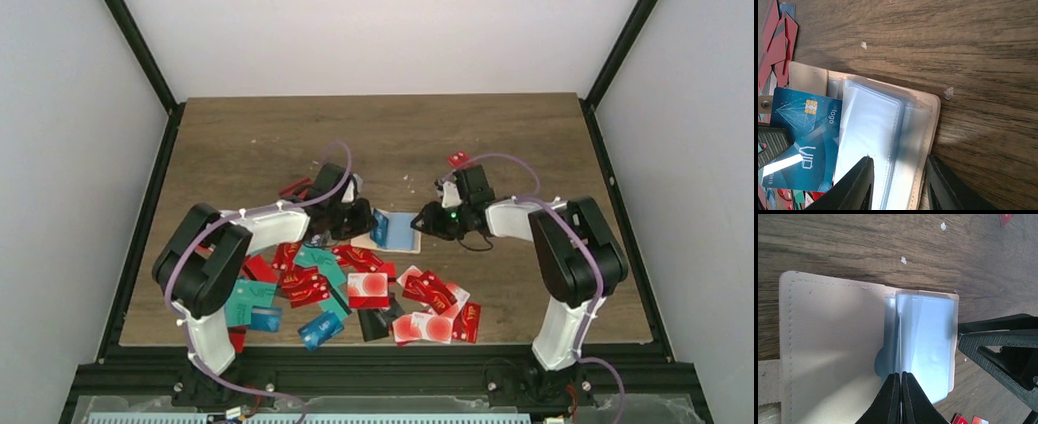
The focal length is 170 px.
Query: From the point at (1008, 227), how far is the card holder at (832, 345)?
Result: Straight line: 295 millimetres.
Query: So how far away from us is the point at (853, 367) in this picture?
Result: That's 112 millimetres.
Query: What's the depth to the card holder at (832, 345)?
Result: I'd estimate 102 millimetres.
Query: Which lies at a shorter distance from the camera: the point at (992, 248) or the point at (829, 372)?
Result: The point at (829, 372) is in front.
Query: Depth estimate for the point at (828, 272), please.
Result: The point at (828, 272) sits about 102 millimetres away.
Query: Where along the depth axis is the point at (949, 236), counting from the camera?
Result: Looks like 170 millimetres.
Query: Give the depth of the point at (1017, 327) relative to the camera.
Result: Estimated at 171 millimetres.
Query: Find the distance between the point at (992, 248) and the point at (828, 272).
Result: About 220 millimetres apart.
